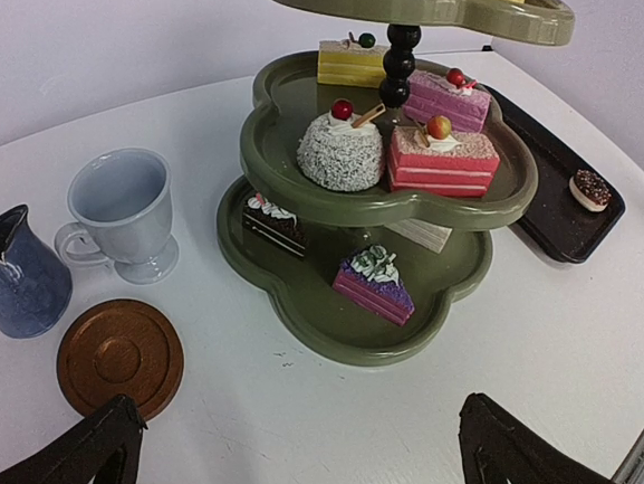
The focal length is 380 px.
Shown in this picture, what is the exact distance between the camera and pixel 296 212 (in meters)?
0.218

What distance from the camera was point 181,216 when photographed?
1.221 ft

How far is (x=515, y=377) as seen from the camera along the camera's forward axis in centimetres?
30.3

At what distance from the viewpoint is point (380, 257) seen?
31.9 cm

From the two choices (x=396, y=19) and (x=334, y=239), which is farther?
(x=334, y=239)

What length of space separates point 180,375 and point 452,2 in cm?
29.7

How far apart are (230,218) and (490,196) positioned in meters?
0.239

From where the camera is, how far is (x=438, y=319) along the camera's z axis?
0.316 metres

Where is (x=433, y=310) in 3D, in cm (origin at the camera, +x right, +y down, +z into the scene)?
(9.9, 6.1, 32.5)

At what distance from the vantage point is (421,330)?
311mm

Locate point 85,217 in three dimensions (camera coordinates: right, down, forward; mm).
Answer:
(-185, -18, 257)

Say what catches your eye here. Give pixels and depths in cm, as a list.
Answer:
- brown saucer [121,357]: 26.6 cm
- olive-green stand [325,343]: 29.4 cm
- dark-blue cup [7,276]: 22.5 cm

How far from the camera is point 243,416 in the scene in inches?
10.27

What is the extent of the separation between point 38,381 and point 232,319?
0.604 ft

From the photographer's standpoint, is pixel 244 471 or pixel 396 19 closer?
pixel 396 19

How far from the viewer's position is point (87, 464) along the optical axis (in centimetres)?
6.3

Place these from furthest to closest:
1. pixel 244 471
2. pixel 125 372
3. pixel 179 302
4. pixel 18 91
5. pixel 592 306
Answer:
pixel 18 91
pixel 592 306
pixel 179 302
pixel 125 372
pixel 244 471

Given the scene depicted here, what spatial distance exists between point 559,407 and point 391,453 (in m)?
0.172
